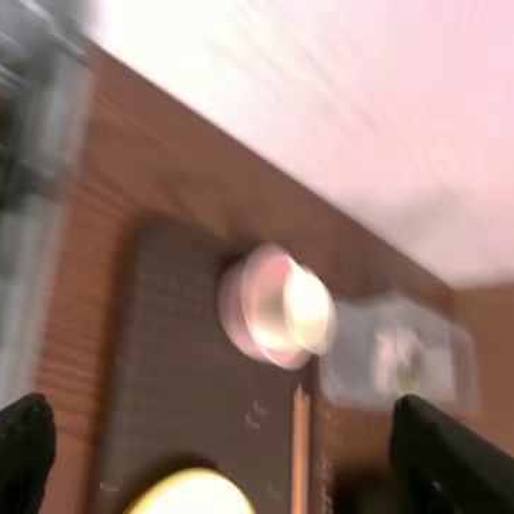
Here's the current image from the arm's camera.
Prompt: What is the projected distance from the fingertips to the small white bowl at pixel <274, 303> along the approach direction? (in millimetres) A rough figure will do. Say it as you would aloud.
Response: Three hundred eight millimetres.

